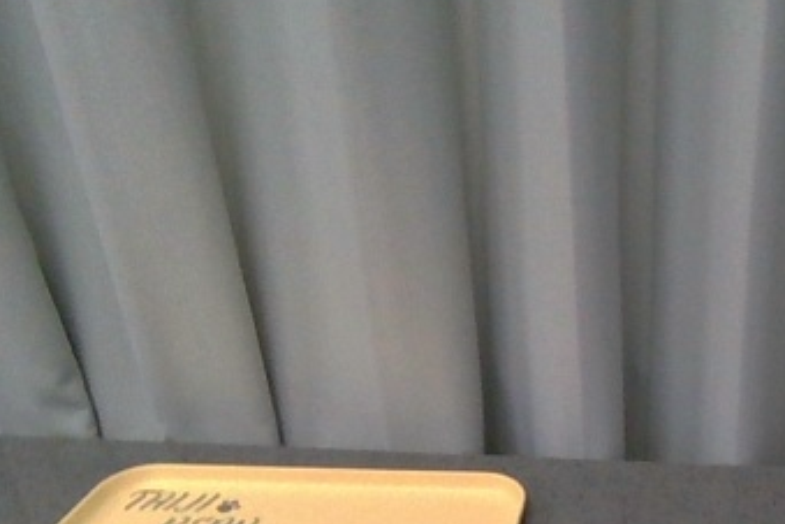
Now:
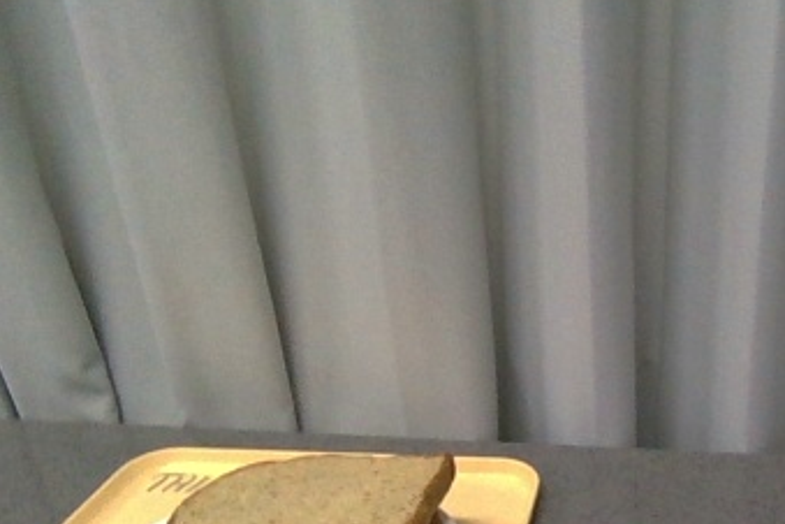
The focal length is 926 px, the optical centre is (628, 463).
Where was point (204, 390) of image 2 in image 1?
[184, 404]
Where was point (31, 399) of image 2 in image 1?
[7, 415]
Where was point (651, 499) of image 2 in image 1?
[640, 513]
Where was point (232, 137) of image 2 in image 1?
[208, 147]
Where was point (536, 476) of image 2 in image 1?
[521, 491]
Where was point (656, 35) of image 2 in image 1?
[641, 40]
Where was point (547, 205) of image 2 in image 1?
[531, 213]
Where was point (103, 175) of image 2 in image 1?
[76, 185]
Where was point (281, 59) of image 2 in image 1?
[257, 66]
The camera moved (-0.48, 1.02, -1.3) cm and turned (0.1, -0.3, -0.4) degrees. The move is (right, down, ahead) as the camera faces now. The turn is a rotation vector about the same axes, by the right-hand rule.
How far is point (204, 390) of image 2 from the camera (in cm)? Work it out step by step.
Same point in image 1: (184, 404)
Lens distortion: small
Corrected for the turn = (184, 404) rotated by (-0.1, 0.3, 0.4) degrees = (190, 403)
Disparity in x = 190 - 204 = -14 px
Pixels from centre = 190 - 628 = -438 px
Depth = (focal length * move right - pixels from centre * move ahead) / disparity = (926 * (-0.48) - (-438) * (-1.3)) / (-14) = (-444.48 - 569.4) / (-14) = -1013.88 / (-14) = 72.4 cm
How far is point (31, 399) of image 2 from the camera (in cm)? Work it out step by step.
Same point in image 1: (7, 415)
Lens distortion: too large to triangulate
Depth by eye ≈ 74.3 cm
